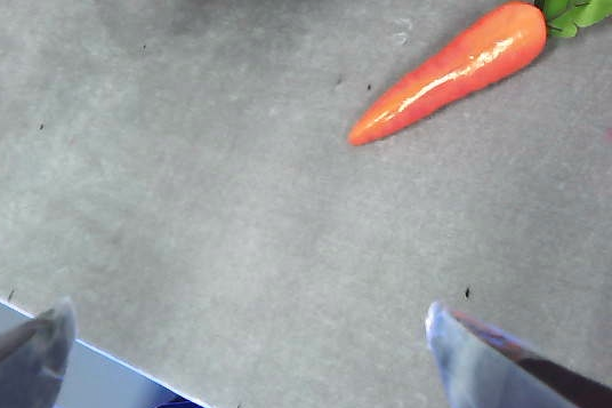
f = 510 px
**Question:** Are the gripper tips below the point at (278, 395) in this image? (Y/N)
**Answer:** N

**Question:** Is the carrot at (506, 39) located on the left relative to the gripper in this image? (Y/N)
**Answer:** N

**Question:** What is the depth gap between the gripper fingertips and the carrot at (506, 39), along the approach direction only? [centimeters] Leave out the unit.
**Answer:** 23.0

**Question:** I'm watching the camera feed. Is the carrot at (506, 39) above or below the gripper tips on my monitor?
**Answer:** above

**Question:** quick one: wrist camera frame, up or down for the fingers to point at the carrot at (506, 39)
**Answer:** up

